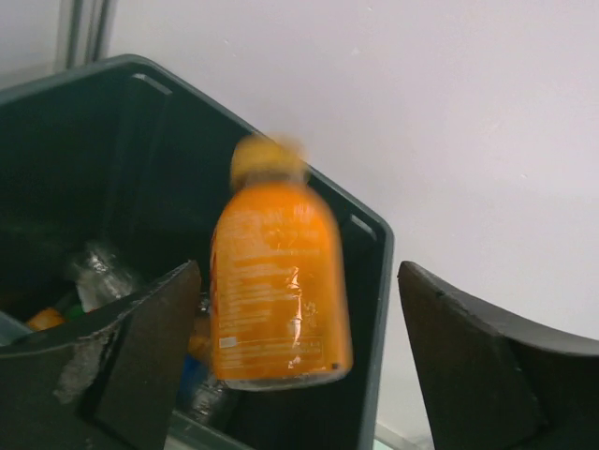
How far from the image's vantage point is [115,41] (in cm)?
35.5

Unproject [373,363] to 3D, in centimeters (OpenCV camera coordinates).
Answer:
(5.0, 9.6, 25.8)

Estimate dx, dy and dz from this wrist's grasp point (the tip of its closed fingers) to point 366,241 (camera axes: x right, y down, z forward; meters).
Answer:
(0.070, -0.003, 0.241)

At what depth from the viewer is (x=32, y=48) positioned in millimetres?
313

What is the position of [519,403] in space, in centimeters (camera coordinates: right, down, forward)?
(4.0, 3.2, 6.6)

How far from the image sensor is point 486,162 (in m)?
0.338

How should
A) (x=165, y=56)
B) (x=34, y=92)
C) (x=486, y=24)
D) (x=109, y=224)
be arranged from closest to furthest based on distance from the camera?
(x=34, y=92), (x=486, y=24), (x=165, y=56), (x=109, y=224)

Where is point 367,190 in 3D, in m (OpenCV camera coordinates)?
(0.068, -0.039, 0.386)

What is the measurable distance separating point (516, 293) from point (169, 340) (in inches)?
16.37

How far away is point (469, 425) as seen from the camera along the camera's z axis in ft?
0.286

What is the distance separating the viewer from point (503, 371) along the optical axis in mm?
72

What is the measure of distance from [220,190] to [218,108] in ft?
0.300

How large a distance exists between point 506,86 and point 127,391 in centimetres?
33.6

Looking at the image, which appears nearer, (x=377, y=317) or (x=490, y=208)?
(x=377, y=317)

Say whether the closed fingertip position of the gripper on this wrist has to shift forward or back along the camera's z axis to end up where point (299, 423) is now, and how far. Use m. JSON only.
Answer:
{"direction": "forward", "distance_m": 0.138}

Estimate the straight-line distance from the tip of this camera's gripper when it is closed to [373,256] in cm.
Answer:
23.0

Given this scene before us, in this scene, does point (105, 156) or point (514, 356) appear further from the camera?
point (105, 156)

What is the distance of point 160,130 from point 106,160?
0.229ft

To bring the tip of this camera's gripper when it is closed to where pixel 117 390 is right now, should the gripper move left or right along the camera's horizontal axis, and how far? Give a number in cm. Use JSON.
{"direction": "left", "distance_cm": 4.2}

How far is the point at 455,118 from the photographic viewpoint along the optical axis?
1.059 ft

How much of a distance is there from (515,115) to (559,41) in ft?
0.192

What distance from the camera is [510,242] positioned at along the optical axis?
380mm

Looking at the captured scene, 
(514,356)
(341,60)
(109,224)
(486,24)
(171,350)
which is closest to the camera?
(514,356)

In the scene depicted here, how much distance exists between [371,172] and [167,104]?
0.708ft

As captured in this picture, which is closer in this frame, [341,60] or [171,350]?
[171,350]

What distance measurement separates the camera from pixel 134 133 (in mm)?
386

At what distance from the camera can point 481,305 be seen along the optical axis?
0.097m
